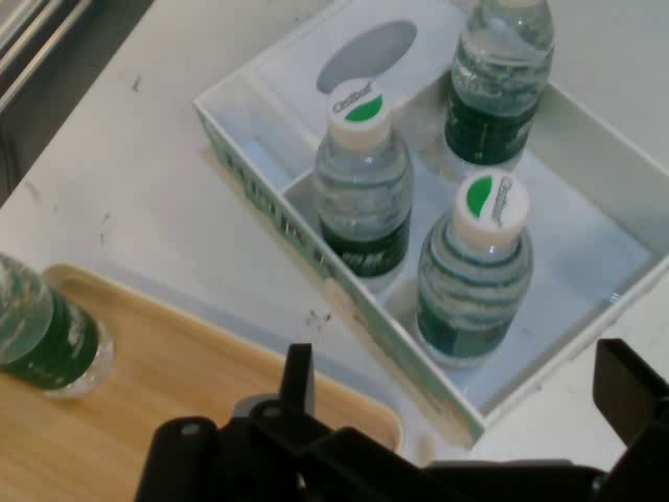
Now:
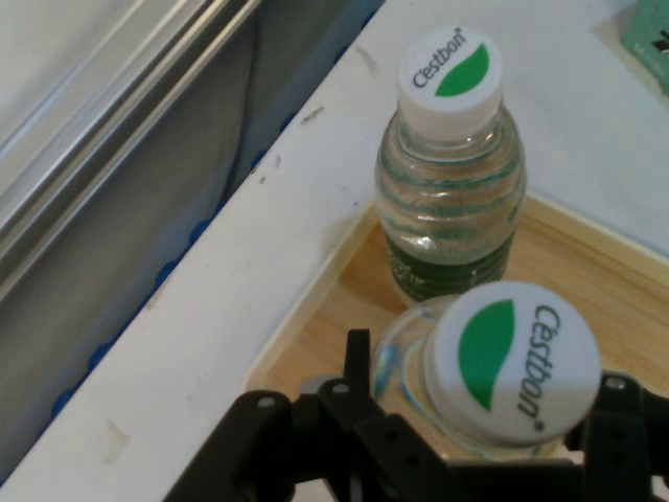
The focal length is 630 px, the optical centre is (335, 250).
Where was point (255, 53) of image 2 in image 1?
[9, 171]
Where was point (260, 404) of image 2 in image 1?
on the gripper
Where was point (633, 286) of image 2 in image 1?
[214, 349]
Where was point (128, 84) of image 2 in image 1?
out of view
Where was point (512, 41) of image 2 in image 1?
[143, 165]
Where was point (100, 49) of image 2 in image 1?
out of view
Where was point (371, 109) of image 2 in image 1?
[33, 230]
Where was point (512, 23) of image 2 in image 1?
[144, 151]
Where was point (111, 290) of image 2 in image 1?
out of view
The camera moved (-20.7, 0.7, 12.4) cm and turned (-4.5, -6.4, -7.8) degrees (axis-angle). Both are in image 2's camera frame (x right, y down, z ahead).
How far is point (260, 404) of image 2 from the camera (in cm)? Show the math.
Match in image 1: it moves with the camera, so can't triangulate
Estimated depth ≈ 13.1 cm
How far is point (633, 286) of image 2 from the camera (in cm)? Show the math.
Match in image 1: (214, 349)
Lens distortion: small
Without the rotation = (214, 349) rotated by (4.5, 6.4, 7.8) degrees = (278, 286)
Parallax in x = 278 - 633 = -355 px
Pixels from centre = 278 - 335 = -57 px
Depth = (focal length · move right - pixels from centre · move ahead) / parallax = (630 · (-20.7) - (-57) · 12.4) / (-355) = (-13041 - (-706.8)) / (-355) = -12334.2 / (-355) = 34.7 cm
